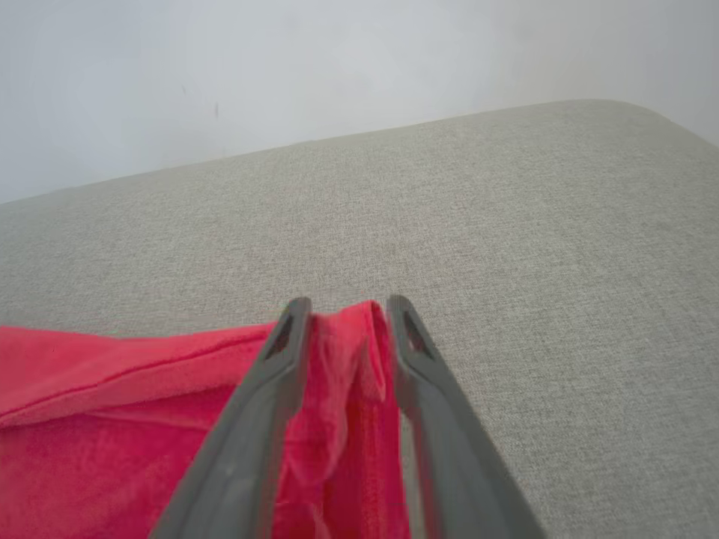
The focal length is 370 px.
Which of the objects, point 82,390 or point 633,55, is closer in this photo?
point 82,390

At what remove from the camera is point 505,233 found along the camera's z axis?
0.741ft

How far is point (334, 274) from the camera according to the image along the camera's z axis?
0.218 metres

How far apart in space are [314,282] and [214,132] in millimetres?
440

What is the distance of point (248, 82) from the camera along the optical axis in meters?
0.504

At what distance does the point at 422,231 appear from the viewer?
0.236 metres

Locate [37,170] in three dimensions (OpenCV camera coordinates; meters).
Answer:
(-0.513, -0.158, 0.568)

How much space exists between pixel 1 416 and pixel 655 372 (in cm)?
28.6

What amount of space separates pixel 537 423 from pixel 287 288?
5.58 inches

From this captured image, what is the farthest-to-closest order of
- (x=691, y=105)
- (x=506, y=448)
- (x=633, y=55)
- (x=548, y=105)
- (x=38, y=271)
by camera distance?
(x=691, y=105), (x=633, y=55), (x=548, y=105), (x=38, y=271), (x=506, y=448)

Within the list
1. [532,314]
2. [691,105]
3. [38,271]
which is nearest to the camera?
[532,314]

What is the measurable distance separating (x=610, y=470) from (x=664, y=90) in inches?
25.39

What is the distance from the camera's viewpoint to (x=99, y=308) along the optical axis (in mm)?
224

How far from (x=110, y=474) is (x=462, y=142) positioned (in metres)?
0.333

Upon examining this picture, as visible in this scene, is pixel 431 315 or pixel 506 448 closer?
pixel 506 448

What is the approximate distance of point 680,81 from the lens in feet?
1.731

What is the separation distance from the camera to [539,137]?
0.318 metres

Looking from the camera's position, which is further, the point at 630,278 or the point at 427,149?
the point at 427,149

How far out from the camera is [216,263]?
9.42 inches

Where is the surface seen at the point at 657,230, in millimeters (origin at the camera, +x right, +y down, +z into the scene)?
(178, -23, 214)

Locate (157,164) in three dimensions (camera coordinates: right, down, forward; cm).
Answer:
(-31.9, -16.6, 57.5)

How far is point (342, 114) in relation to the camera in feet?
1.778

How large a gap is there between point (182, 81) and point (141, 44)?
0.202ft
